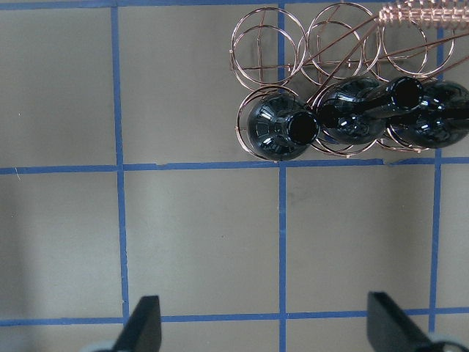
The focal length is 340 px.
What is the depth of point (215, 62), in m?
0.497
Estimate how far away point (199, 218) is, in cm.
51.6
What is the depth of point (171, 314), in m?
0.528
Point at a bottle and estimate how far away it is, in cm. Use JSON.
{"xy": [292, 120], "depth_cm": 25.4}
